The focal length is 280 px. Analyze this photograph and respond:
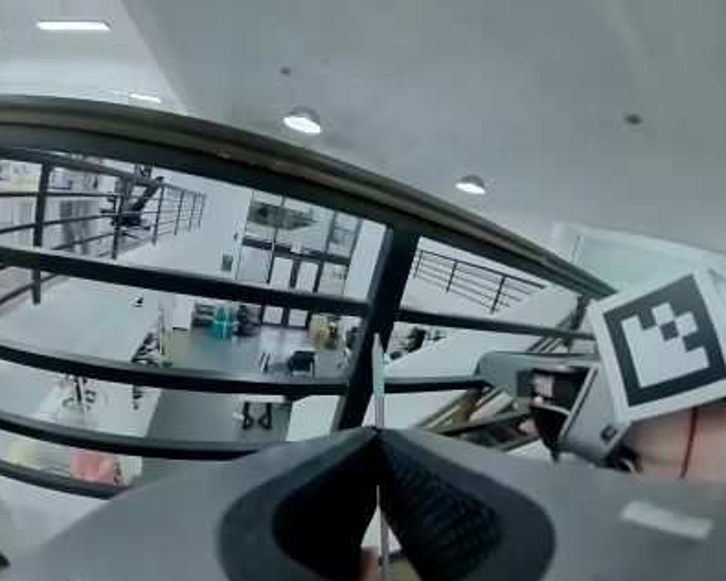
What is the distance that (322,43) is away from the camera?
285.8cm

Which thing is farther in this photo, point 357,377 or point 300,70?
point 300,70

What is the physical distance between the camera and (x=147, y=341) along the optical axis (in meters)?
3.69

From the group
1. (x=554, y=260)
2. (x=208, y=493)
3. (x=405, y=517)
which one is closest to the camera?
(x=208, y=493)

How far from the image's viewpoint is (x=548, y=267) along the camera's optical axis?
68.4cm

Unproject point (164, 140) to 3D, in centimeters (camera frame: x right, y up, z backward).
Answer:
(-26.7, 20.1, -30.1)

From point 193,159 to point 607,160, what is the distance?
14.810 feet

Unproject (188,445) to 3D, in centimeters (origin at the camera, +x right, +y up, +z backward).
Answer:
(-35.8, -31.7, -47.0)

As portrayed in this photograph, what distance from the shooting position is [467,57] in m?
2.67

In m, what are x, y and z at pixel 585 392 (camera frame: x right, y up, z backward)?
(0.134, -0.062, -0.135)

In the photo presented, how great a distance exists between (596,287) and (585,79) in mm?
2999

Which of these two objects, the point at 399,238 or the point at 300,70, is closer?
the point at 399,238

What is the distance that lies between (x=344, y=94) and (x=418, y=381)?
4.72 m

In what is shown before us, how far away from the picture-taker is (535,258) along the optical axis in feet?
2.13

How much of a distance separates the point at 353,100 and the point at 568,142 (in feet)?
10.94

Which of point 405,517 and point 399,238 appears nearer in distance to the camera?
point 405,517

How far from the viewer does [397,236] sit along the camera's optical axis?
49.2 centimetres

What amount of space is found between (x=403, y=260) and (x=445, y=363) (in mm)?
2426

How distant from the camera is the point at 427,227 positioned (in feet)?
1.65

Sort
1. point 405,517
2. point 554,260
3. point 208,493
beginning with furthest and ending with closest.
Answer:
point 554,260 → point 405,517 → point 208,493

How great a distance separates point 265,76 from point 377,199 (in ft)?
15.32

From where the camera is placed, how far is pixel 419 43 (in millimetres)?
2661

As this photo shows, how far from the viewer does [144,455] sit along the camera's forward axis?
0.42m
